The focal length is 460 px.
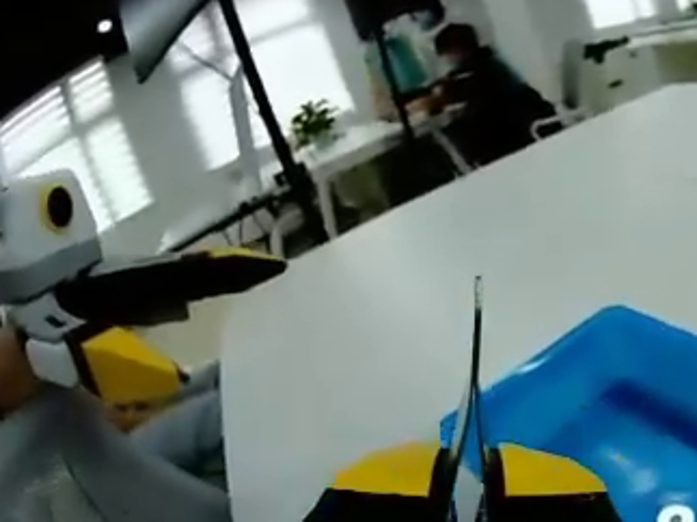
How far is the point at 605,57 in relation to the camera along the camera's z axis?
2.725m

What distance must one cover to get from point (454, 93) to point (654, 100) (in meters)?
1.566

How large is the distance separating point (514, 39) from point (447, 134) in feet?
6.907

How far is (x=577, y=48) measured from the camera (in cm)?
321.7

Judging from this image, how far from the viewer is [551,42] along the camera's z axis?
3292 mm

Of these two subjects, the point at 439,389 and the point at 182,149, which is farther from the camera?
the point at 182,149

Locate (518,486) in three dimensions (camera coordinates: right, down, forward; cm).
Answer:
(3.1, 4.6, 7.8)

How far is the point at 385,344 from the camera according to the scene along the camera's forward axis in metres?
0.404

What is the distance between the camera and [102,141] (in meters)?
3.785

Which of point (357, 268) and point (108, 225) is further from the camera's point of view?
point (108, 225)

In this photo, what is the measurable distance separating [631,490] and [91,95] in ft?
15.362

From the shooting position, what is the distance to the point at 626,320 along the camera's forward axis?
205 mm

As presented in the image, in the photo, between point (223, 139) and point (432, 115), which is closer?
point (432, 115)

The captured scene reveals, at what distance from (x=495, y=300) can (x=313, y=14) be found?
4337mm

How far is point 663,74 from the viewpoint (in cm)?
226.7

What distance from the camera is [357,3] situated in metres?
1.783

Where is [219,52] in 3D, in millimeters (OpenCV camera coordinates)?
(-1313, -1883, 3867)
